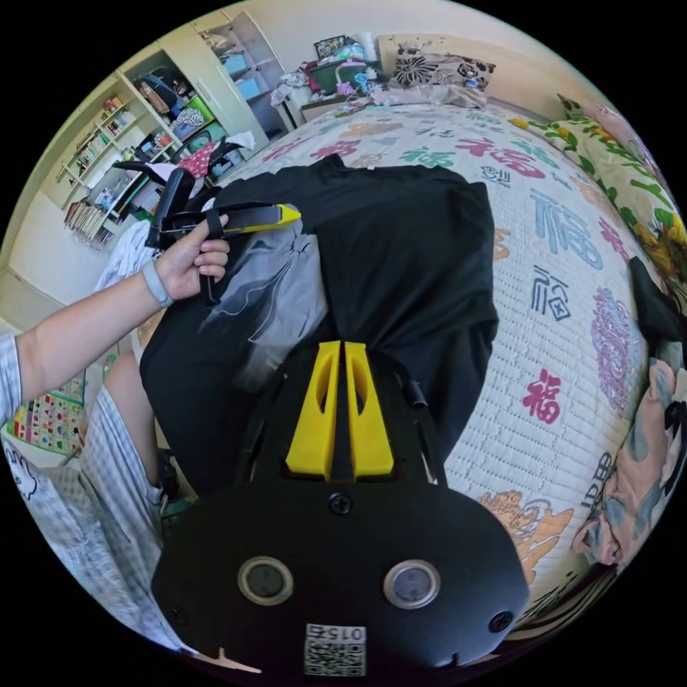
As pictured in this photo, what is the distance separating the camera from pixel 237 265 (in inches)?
10.65

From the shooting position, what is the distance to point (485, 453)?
12.5cm

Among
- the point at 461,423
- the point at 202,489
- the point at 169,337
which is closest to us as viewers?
the point at 461,423

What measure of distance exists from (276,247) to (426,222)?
0.199m

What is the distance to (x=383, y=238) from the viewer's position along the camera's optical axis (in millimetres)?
205

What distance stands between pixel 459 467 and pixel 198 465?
29.3cm

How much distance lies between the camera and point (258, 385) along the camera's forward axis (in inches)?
7.66

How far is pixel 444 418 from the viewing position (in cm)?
14.3

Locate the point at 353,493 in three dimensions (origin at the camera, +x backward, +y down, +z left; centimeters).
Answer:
(-4.6, 4.1, -0.3)

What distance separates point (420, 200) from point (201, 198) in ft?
1.982

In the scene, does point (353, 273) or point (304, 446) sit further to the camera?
point (353, 273)

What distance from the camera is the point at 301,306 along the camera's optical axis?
0.206m

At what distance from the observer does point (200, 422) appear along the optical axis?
20.5 centimetres

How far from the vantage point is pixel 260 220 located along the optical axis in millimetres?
204

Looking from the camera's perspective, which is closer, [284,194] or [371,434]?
[371,434]

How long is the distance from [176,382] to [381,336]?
0.296 meters

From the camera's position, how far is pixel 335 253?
8.41 inches

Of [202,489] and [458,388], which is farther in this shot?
[202,489]

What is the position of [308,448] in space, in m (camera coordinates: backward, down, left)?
(-0.063, 0.036, 0.012)

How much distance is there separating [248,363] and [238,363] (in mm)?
16

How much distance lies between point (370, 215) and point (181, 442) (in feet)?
1.305

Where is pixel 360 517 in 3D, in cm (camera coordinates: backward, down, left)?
(-4.0, 4.4, -0.4)

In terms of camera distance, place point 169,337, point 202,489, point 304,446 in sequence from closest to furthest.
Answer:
point 304,446 < point 202,489 < point 169,337
